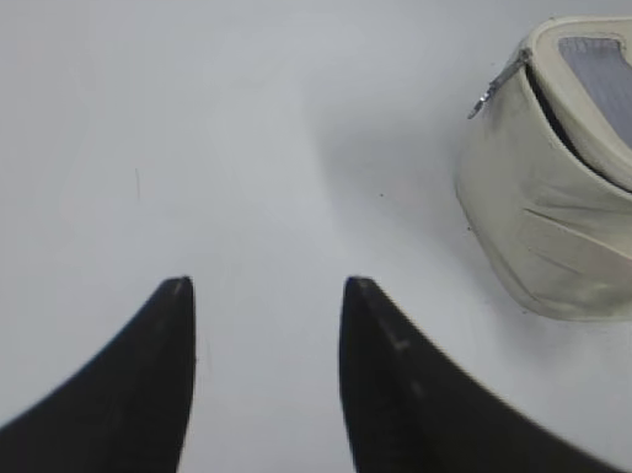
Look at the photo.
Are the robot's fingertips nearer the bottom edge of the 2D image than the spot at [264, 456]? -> No.
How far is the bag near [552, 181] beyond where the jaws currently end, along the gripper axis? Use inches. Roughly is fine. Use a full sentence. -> Ignoring sideways offset, the bag near [552, 181] is ahead of the fingertips along the gripper's pointing direction by 9 inches.
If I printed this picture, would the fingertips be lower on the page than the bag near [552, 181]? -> Yes.
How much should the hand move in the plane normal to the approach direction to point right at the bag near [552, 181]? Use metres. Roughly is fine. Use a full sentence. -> To line the gripper up with the bag near [552, 181] in its own frame, it should move 0.16 metres to the right and 0.06 metres down.
